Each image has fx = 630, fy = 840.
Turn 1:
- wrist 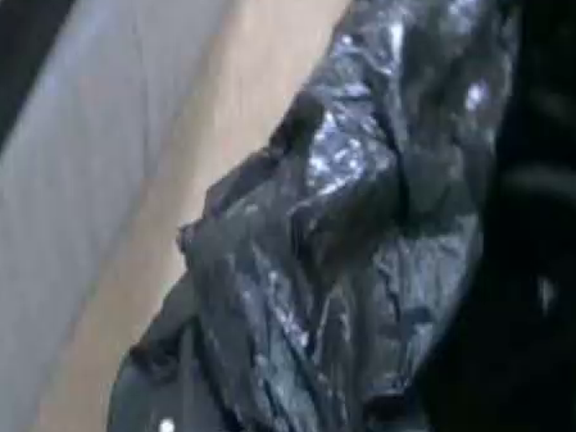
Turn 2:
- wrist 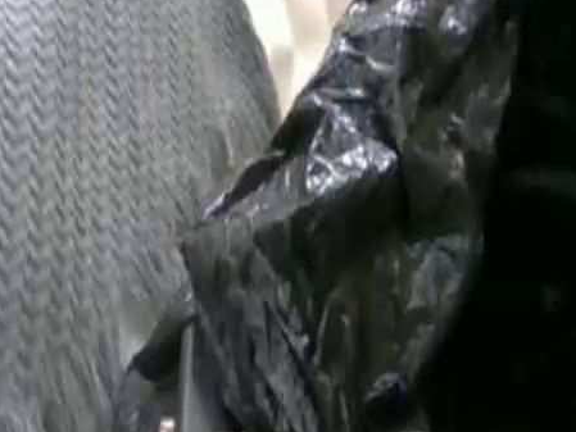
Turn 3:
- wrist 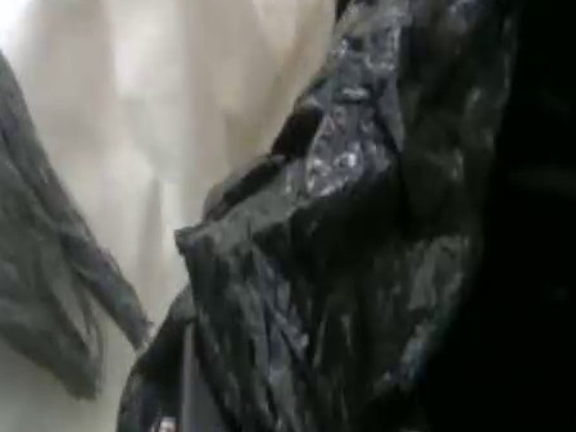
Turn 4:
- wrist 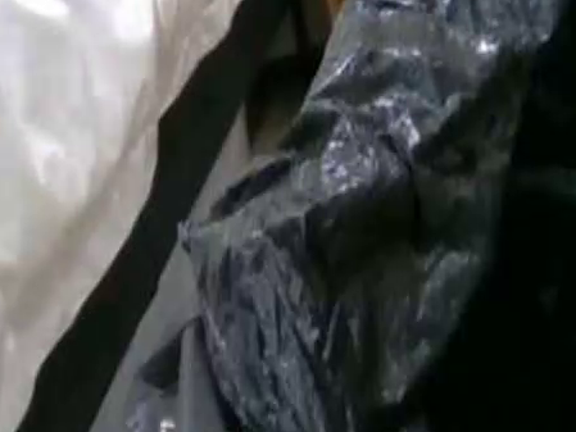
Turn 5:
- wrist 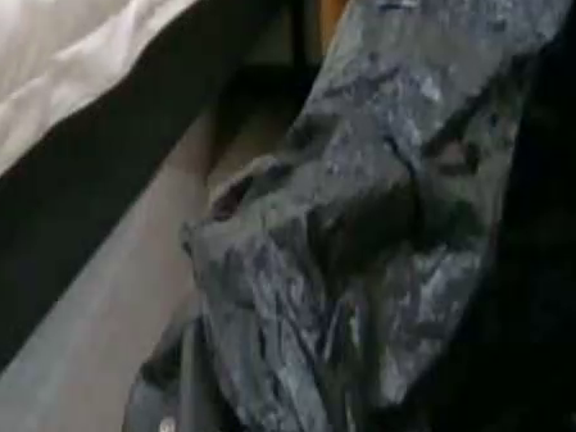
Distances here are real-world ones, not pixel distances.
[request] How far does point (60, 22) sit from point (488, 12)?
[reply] 32.6 cm
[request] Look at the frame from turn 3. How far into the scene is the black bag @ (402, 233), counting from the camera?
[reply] 12.3 cm
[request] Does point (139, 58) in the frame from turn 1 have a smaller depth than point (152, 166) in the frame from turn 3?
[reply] no
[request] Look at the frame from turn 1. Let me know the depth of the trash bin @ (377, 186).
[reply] 11.6 cm
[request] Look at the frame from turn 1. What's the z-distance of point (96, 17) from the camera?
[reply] 47.7 cm
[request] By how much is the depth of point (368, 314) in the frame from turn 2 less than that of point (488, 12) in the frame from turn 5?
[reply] 2.0 cm
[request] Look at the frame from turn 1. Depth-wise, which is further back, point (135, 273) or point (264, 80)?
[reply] point (264, 80)
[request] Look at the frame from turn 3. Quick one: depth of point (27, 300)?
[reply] 20.0 cm
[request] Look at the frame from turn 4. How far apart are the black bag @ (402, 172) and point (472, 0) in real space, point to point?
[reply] 3.7 cm
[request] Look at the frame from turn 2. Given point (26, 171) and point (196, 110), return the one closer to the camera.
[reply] point (26, 171)
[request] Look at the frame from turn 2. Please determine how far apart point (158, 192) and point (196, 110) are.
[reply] 5.4 cm
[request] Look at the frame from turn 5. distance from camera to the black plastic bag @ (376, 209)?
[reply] 11.5 cm
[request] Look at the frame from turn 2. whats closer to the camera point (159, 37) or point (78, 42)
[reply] point (78, 42)
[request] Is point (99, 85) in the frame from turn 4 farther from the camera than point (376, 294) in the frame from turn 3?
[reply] yes
